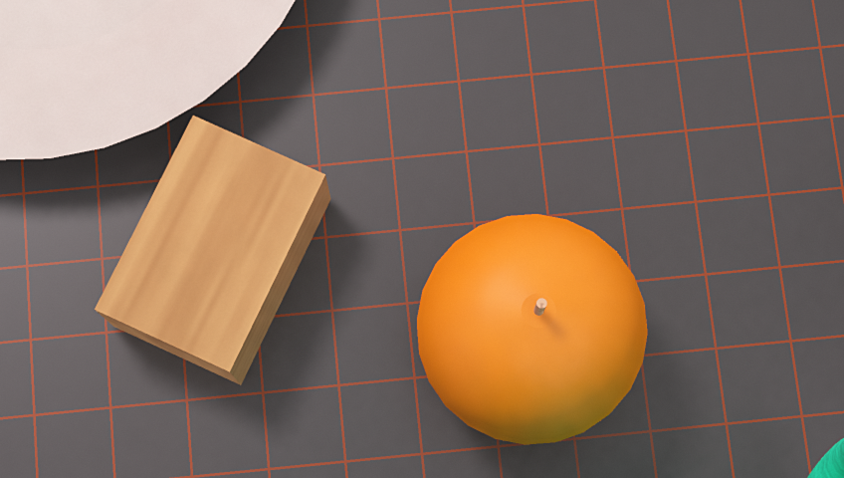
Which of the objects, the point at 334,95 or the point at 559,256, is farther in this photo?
the point at 334,95

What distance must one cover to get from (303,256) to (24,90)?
9.1 cm

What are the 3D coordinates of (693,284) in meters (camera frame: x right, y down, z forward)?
(0.076, 0.013, 0.458)

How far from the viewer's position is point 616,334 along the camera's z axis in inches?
15.95

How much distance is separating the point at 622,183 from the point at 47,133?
0.161 meters

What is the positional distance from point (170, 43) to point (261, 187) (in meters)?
0.057

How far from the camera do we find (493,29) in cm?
47.4

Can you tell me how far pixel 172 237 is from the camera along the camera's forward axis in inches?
17.02

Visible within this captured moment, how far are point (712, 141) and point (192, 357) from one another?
6.28 inches

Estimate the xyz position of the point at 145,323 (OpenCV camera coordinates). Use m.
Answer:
(-0.072, 0.022, 0.427)

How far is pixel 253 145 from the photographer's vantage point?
1.436 feet

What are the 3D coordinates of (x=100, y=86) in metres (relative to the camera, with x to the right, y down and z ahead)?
(-0.090, -0.043, 0.457)

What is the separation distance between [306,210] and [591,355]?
0.087m

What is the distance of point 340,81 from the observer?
18.52 inches

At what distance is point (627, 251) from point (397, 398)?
7.7 cm

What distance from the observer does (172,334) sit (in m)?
0.427

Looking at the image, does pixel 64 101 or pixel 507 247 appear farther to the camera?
pixel 64 101

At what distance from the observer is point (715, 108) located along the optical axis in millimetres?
469

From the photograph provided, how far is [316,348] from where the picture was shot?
454mm

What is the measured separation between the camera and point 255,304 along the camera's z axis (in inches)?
16.87
